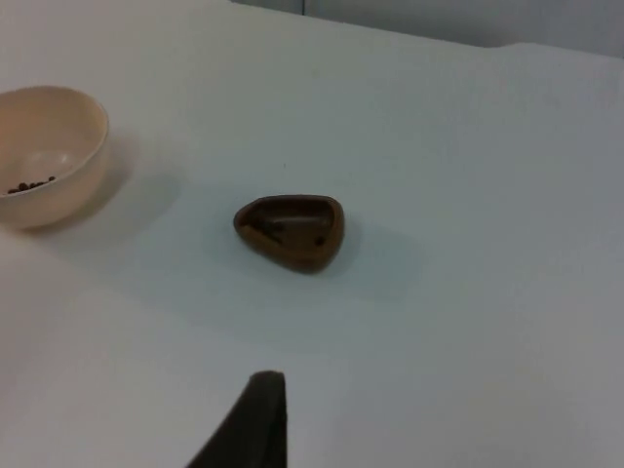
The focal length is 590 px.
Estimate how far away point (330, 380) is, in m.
0.422
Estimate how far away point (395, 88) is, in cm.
65.3
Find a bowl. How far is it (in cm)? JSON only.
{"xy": [44, 155], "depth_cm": 57.3}
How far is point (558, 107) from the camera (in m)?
0.622
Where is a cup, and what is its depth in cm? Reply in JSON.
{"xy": [291, 231], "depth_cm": 51.1}
